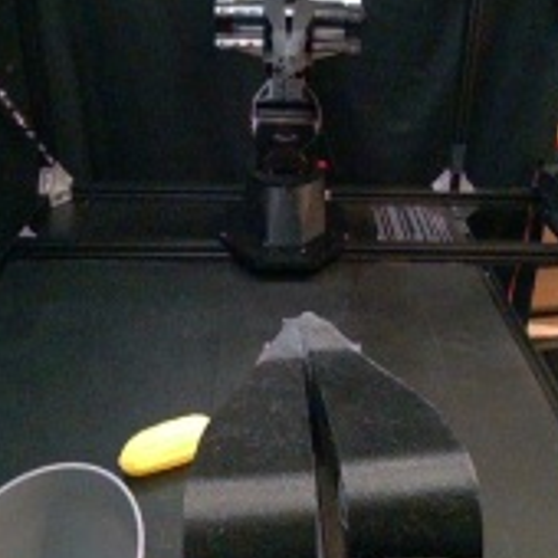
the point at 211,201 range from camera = 1.009 metres
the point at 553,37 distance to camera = 0.965 metres
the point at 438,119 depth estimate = 1.025 metres
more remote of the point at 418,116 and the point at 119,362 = The point at 418,116
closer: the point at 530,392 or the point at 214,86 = The point at 530,392
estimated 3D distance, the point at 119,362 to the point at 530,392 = 0.515 metres
